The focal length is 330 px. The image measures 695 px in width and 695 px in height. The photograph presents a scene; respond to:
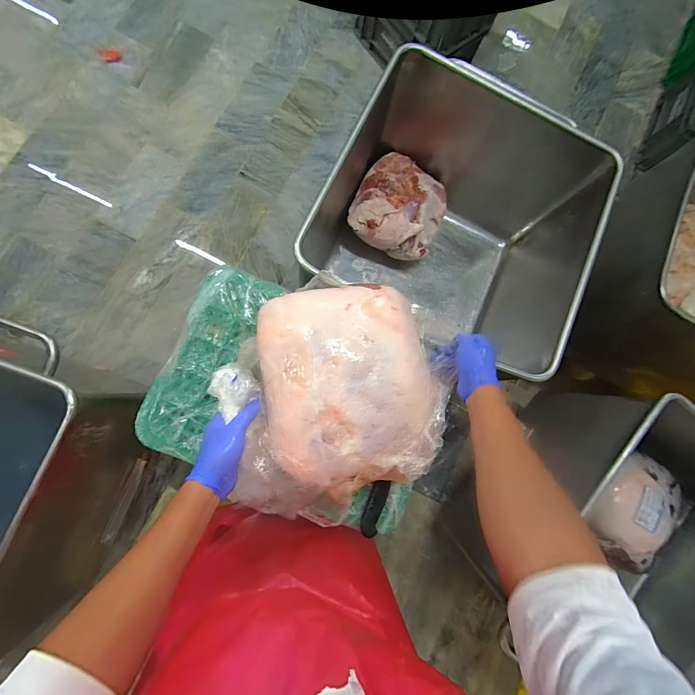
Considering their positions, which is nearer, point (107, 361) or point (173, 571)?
point (173, 571)

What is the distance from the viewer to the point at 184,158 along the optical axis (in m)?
1.378

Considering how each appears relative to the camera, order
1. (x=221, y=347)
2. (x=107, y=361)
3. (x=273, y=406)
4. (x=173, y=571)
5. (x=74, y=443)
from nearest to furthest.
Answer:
(x=173, y=571) → (x=273, y=406) → (x=221, y=347) → (x=74, y=443) → (x=107, y=361)

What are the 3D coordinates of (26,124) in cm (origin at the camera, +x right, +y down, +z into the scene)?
(-127.6, -88.7, 129.4)

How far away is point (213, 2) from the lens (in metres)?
1.496

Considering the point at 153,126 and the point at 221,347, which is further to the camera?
the point at 153,126

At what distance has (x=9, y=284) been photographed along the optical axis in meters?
1.263

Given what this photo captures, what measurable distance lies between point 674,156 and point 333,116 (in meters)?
1.212

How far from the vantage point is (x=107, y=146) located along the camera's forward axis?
4.360 ft

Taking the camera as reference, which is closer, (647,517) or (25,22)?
(647,517)

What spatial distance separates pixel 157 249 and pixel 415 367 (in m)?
1.276

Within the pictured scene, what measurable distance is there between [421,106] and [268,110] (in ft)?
2.534

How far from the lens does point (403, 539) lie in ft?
4.198

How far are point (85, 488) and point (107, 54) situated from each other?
166.9 cm

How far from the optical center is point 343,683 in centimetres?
22.0

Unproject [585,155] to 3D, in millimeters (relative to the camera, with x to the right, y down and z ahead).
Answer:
(643, -520, 885)

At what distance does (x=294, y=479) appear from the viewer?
48.4cm

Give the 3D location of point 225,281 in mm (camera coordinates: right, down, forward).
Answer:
(-232, -126, 625)

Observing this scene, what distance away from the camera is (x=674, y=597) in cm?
99.6

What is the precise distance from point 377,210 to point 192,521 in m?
0.967

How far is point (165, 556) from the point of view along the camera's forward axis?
0.378m

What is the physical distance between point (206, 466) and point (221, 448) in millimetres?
29

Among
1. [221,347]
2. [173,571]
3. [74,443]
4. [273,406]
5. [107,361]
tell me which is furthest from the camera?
[107,361]
